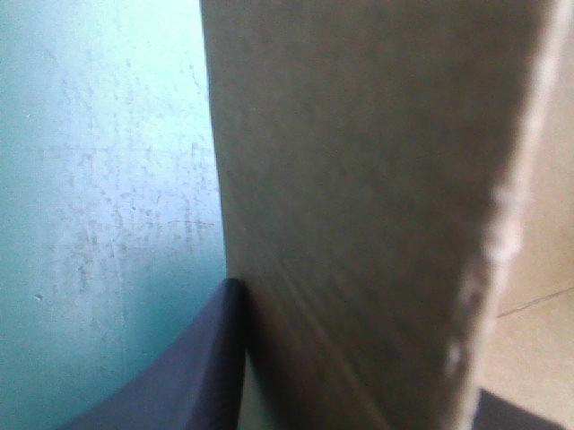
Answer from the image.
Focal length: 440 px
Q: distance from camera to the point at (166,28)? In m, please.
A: ~0.369 metres.
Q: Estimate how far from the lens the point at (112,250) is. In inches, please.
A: ~11.5 inches.
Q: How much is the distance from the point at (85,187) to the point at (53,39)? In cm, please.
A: ~11.8 centimetres.
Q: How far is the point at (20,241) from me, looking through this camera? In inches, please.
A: ~10.8 inches.
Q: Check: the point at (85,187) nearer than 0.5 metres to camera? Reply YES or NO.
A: YES.
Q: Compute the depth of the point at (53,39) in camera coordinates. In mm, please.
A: ~328 millimetres.
